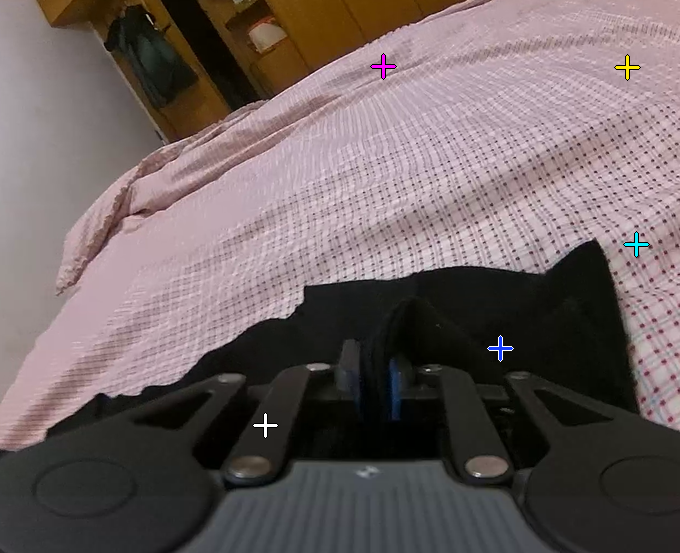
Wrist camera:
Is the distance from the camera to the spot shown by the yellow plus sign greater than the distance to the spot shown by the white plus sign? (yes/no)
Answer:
yes
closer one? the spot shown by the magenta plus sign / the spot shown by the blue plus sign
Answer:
the spot shown by the blue plus sign
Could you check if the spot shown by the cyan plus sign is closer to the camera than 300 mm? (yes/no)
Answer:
yes
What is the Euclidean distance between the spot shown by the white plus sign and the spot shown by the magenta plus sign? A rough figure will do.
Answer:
roughly 793 mm
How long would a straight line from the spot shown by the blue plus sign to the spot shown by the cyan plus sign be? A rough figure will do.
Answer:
roughly 81 mm
